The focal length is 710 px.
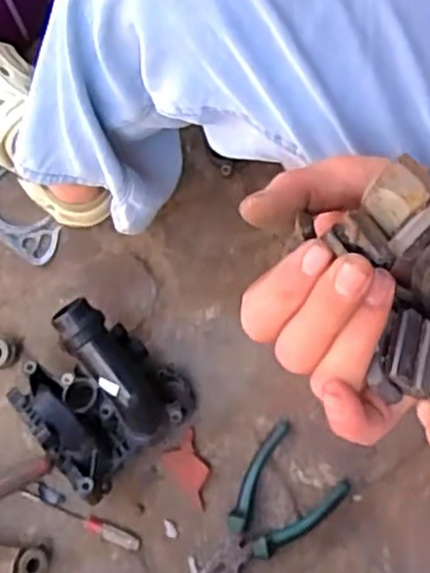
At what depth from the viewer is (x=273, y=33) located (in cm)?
34.1

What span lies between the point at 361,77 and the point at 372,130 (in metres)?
0.029

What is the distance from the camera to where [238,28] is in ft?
1.122

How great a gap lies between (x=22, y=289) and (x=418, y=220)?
596mm

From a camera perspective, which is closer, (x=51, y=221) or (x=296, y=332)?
(x=296, y=332)

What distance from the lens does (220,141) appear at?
452mm

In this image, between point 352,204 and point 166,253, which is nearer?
point 352,204

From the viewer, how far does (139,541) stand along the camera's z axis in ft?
2.405

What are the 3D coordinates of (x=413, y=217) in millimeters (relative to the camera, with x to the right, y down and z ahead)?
(71, -25, 253)

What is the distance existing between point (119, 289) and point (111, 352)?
11.1cm

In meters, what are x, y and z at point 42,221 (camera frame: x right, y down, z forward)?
(-0.188, -0.075, 0.790)

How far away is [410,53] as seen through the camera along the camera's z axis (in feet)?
1.157

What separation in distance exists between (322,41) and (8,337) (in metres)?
0.528

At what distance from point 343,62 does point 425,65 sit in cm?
4.5

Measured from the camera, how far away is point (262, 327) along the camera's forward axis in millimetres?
286

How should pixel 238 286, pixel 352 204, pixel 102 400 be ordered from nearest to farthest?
pixel 352 204 < pixel 102 400 < pixel 238 286

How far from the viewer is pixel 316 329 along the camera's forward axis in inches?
10.61

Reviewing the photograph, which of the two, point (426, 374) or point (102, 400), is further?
point (102, 400)

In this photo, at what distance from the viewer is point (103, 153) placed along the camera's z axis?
0.531 metres

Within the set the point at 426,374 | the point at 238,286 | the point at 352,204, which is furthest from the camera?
the point at 238,286

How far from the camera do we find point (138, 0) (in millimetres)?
345

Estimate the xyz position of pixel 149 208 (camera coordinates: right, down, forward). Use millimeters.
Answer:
(-60, -74, 656)

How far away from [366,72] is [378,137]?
0.036 metres
